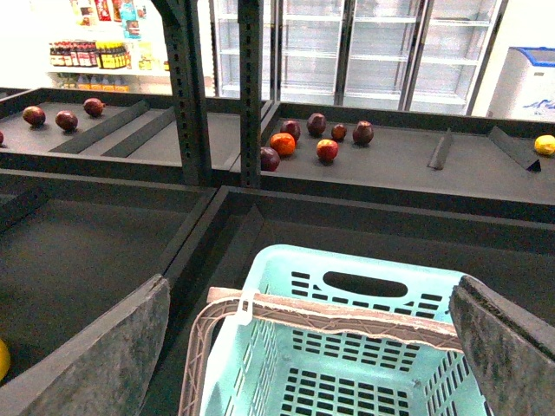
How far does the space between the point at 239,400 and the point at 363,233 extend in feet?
1.842

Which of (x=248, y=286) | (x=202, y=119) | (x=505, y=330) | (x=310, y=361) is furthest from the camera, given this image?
(x=202, y=119)

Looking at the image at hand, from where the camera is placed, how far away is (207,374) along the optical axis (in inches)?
12.30

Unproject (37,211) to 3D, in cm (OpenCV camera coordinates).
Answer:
(-64.2, -0.1, 92.1)

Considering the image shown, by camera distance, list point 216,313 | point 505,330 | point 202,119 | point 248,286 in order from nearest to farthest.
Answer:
point 505,330 → point 216,313 → point 248,286 → point 202,119

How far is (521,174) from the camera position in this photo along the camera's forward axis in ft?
3.812

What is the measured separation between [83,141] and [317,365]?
1.259m

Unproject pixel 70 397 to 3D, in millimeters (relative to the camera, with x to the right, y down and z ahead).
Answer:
(-38, 34, 64)

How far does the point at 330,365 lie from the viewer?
1.743ft

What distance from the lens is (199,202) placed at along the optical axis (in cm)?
84.6

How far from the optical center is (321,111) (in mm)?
1621

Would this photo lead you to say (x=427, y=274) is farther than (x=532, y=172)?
No

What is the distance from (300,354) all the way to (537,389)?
50.1 cm

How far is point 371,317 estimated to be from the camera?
22.0 cm

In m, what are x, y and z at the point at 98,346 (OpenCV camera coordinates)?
(-0.036, 0.027, 0.069)

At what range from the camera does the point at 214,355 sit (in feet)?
1.085

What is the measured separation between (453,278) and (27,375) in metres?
0.453

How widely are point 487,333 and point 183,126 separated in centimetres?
82.8

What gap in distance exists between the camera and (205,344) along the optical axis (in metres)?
0.259

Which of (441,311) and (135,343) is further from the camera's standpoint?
(441,311)

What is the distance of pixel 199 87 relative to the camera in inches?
31.91

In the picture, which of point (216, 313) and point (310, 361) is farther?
point (310, 361)

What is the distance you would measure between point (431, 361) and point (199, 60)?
2.470ft
